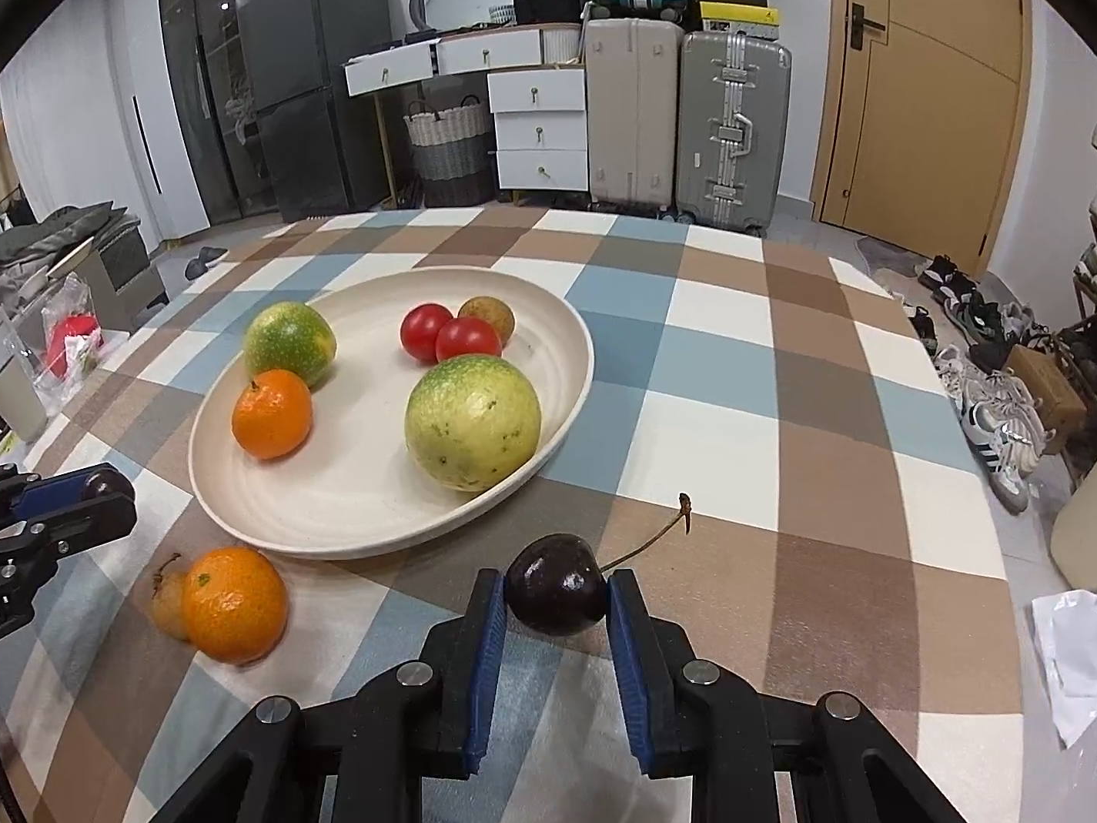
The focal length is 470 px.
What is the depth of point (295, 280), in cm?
38.1
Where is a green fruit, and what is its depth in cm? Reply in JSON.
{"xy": [474, 411], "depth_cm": 16.4}
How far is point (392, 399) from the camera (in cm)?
24.5
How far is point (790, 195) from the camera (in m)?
1.78
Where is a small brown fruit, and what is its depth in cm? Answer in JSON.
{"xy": [483, 306], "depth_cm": 24.9}
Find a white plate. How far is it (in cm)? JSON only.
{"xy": [349, 494], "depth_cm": 20.7}
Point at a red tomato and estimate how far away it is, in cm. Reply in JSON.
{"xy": [418, 331], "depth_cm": 24.4}
